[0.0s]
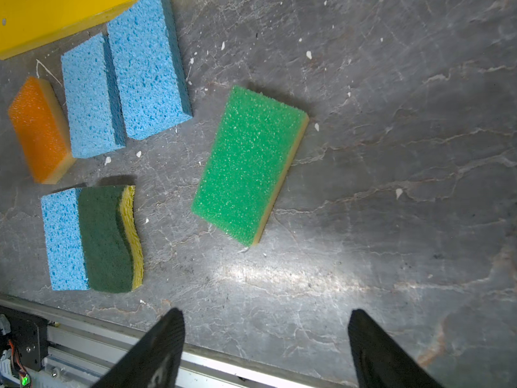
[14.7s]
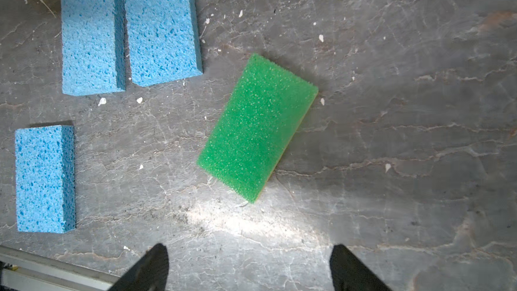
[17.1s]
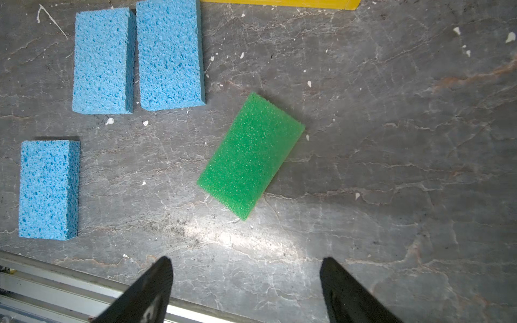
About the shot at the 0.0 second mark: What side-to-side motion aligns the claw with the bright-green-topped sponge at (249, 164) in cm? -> left by 1.3 centimetres
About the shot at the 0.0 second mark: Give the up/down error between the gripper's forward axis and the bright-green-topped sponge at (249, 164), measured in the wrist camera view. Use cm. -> up by 2.7 centimetres
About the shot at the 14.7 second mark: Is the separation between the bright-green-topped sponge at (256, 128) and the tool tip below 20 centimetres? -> yes
